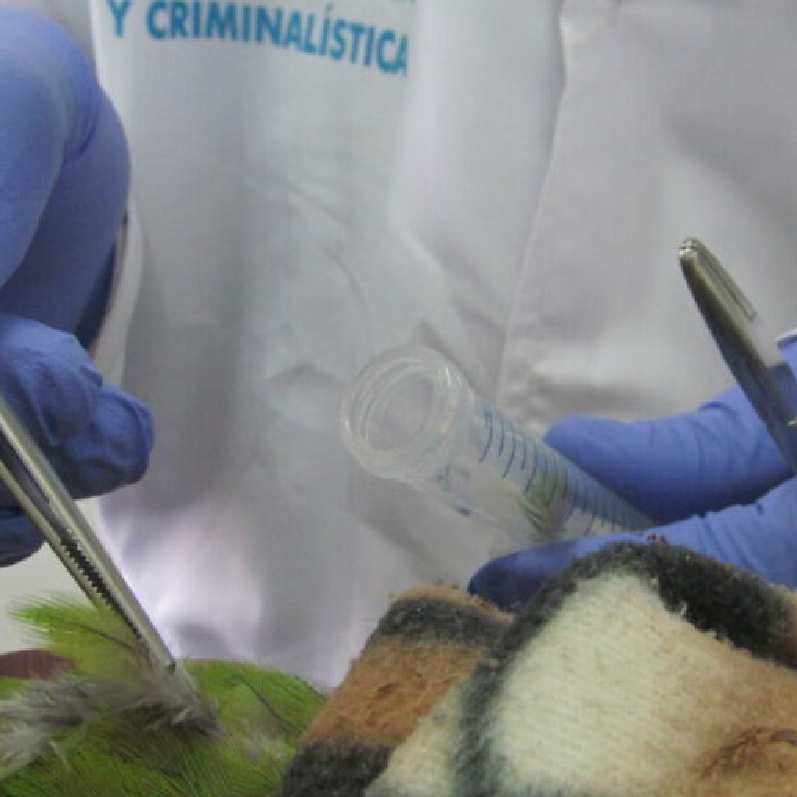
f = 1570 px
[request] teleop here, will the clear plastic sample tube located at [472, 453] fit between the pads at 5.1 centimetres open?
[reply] Yes
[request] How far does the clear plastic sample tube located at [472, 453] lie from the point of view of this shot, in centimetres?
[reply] Roughly 33.2 centimetres
